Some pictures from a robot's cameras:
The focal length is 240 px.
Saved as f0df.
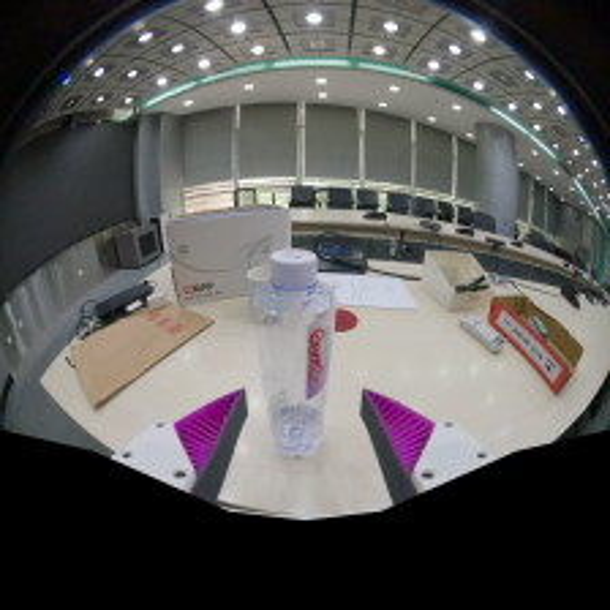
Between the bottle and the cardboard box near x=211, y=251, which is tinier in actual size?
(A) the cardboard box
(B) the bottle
B
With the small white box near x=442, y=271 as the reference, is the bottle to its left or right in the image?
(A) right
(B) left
B
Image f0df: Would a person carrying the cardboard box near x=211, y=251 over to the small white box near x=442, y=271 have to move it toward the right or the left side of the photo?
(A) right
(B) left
A
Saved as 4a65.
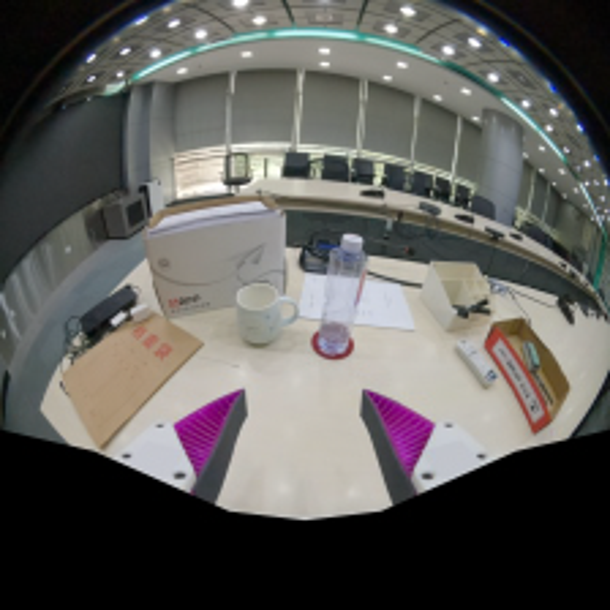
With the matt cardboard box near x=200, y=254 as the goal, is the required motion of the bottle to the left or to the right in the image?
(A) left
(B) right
A
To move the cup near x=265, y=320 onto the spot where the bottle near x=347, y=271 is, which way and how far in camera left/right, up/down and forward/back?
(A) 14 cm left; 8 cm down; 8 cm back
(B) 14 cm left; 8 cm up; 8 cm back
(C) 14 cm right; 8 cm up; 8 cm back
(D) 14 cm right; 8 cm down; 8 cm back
C
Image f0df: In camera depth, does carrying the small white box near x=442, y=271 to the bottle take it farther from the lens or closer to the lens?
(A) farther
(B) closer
B
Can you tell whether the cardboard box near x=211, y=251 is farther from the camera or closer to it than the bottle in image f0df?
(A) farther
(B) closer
A
